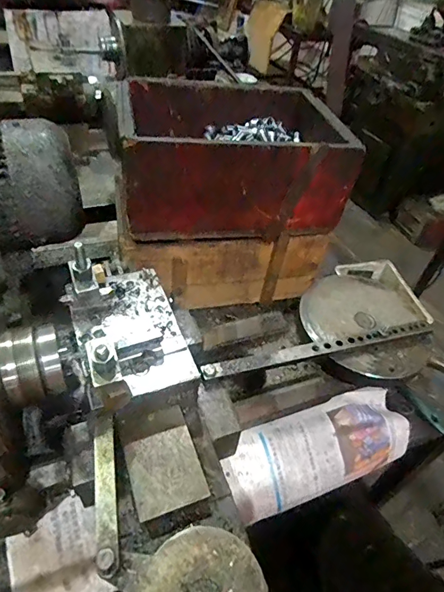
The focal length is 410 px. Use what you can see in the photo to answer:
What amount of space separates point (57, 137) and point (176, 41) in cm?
71.6

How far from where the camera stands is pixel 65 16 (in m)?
2.322

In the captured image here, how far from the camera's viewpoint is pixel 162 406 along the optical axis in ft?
1.439

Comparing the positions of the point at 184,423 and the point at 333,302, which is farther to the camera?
the point at 333,302

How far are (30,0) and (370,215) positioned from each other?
228.3 centimetres

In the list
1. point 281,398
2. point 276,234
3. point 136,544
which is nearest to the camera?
point 136,544

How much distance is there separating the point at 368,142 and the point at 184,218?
6.607 feet

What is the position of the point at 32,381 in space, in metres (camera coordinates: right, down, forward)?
(-0.169, 0.077, 0.363)

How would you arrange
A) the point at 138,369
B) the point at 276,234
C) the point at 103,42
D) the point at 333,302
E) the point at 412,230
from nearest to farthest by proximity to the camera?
1. the point at 138,369
2. the point at 333,302
3. the point at 276,234
4. the point at 103,42
5. the point at 412,230

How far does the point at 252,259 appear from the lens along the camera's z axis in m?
0.694

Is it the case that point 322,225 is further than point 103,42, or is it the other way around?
point 103,42

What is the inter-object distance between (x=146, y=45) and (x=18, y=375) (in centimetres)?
108.4

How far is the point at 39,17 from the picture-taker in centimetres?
225.1

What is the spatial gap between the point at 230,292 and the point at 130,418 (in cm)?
36.3

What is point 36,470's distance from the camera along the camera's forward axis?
412 millimetres

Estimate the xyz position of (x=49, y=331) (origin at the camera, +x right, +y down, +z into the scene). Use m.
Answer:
(-0.163, 0.033, 0.383)

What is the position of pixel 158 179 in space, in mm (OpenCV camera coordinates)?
(-87, -159, 553)

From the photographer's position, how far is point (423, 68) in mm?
1975

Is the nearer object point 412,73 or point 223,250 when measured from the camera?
point 223,250

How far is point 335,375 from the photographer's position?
55.3 cm

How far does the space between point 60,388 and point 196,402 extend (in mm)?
154

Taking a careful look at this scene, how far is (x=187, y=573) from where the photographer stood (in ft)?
1.075

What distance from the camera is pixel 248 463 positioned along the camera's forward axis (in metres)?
0.536
